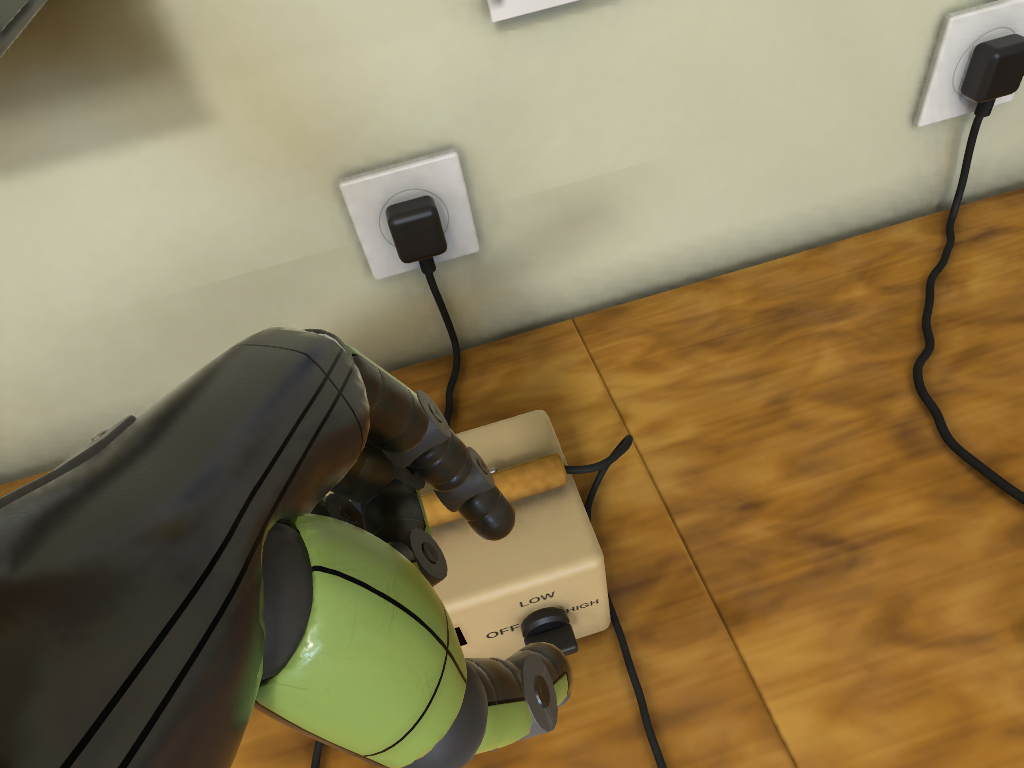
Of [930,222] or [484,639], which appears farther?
[930,222]

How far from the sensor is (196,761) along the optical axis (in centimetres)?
7.2

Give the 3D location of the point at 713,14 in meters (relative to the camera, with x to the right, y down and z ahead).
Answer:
(0.133, -0.245, 0.442)

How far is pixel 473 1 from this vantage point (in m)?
0.401

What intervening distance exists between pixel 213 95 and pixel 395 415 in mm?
337

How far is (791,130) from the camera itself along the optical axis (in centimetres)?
51.9

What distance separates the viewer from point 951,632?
36.1cm

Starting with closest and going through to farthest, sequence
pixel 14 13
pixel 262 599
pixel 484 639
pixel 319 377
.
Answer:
pixel 262 599 → pixel 319 377 → pixel 14 13 → pixel 484 639

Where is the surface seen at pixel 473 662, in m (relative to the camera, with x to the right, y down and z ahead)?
(-0.008, 0.056, 0.135)

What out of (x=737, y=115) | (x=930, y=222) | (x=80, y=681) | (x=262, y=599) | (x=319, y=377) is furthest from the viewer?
(x=930, y=222)

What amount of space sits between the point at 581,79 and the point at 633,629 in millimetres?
355

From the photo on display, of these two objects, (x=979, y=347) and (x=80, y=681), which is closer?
(x=80, y=681)

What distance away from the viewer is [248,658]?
8.0 centimetres

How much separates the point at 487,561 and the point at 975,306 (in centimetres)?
43.9

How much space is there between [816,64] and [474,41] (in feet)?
0.837

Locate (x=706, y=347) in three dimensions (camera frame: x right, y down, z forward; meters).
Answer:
(0.155, -0.029, 0.531)

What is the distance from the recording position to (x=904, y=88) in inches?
20.39

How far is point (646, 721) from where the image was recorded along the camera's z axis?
1.146 feet

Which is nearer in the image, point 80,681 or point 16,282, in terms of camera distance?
point 80,681

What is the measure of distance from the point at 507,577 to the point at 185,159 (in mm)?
327

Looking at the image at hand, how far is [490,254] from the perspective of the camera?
529 mm

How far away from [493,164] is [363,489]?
35.6 centimetres

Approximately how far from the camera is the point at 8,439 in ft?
1.759
